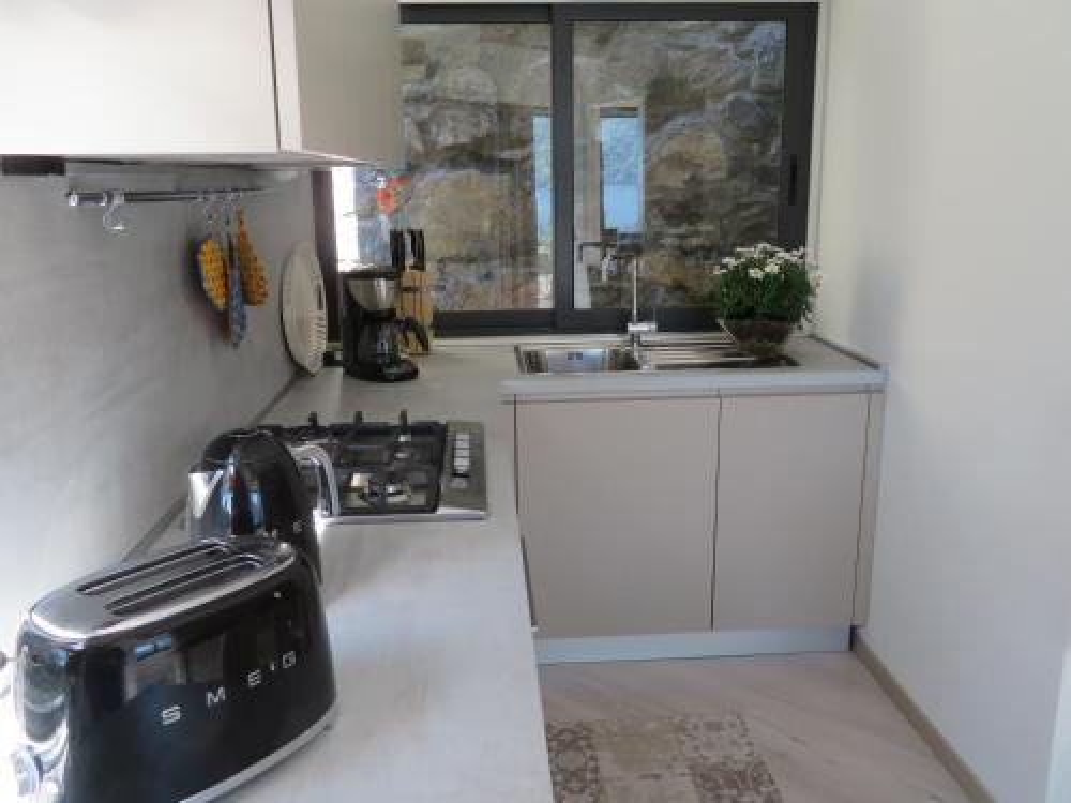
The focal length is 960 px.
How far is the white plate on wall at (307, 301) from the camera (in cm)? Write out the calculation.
Edge pixels: (305, 244), (304, 372)
True size ≈ 36.8 cm
Size in the image = √((305 − 304)² + (372 − 244)²) = 128 px
Distance = focal length × true size ÷ size in the image = 960 × 36.8 ÷ 128 = 276.0 cm
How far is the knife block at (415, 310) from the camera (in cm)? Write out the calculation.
Edge pixels: (416, 269), (416, 354)
True size ≈ 27.2 cm
Size in the image = 354 − 269 = 85 px
Distance = focal length × true size ÷ size in the image = 960 × 27.2 ÷ 85 = 307.2 cm
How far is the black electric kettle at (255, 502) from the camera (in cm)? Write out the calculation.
Edge pixels: (211, 440), (320, 579)
True size ≈ 24.0 cm
Size in the image = √((320 − 211)² + (579 − 440)²) = 177 px
Distance = focal length × true size ÷ size in the image = 960 × 24.0 ÷ 177 = 130.2 cm
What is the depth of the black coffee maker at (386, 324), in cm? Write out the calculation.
Edge pixels: (386, 268), (386, 382)
True size ≈ 32.9 cm
Size in the image = 382 − 268 = 114 px
Distance = focal length × true size ÷ size in the image = 960 × 32.9 ÷ 114 = 277.1 cm
